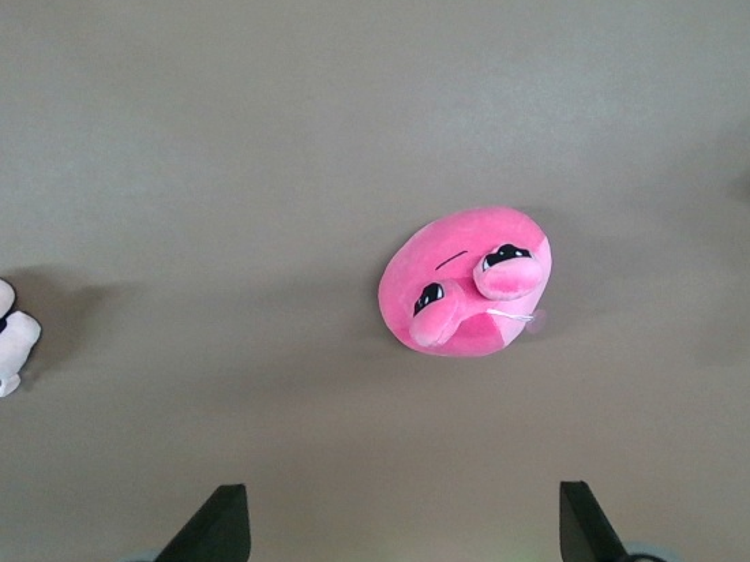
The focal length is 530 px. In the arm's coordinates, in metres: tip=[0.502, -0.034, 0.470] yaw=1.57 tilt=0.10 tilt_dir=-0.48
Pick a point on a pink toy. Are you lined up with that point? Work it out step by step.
Pink toy: at (461, 288)
Spot straight below the gripper: (438, 302)
Gap right in the image: about 0.020 m
Gap up in the image: about 0.007 m
Image right, in the arm's axes = (cos(yaw), sin(yaw)) = (cos(1.57), sin(1.57)) = (0.001, 1.000)
Image up, in the arm's axes = (-sin(yaw), cos(yaw)) = (-1.000, 0.001)
Move = gap right * image right + gap up * image up = 0.020 * (0.001, 1.000) + 0.007 * (-1.000, 0.001) = (-0.007, 0.020) m
New position = tip + move = (0.502, -0.034) + (-0.007, 0.020) = (0.495, -0.014) m
Length of the move = sqrt((-0.007)^2 + 0.020^2) = 0.021 m
Lined up (within 0.02 m)? 0.021 >= 0.02, so no
